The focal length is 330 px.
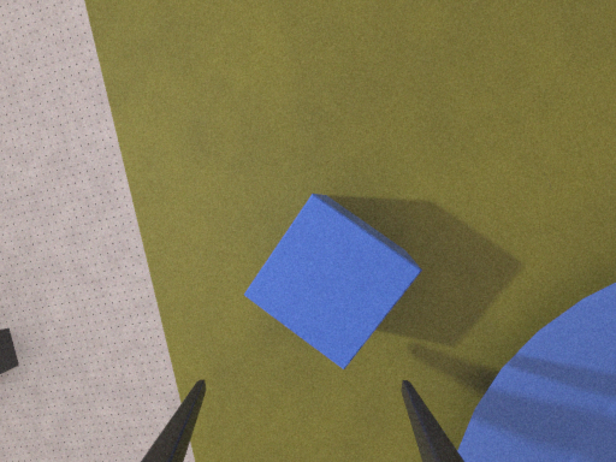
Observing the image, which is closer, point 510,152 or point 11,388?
point 510,152

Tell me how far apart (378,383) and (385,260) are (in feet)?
0.292

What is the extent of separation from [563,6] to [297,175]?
14.0 centimetres

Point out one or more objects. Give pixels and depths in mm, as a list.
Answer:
- block (332, 279): 125 mm

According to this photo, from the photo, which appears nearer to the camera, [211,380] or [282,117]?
[282,117]

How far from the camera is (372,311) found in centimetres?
12.4

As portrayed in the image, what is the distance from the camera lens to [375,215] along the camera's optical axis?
16.8 centimetres

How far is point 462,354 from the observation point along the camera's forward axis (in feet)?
0.550

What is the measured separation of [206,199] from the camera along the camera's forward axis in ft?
0.597

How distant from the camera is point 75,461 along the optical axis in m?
1.359

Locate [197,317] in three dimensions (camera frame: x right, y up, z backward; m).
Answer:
(-0.063, -0.049, -0.189)

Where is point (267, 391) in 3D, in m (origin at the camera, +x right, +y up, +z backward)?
(-0.023, -0.090, -0.187)

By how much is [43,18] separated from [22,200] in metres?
0.671

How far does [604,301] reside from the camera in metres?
0.140

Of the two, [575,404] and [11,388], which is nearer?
[575,404]

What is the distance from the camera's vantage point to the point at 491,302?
0.163 m

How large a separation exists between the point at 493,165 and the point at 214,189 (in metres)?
0.141

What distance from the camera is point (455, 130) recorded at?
0.159 metres
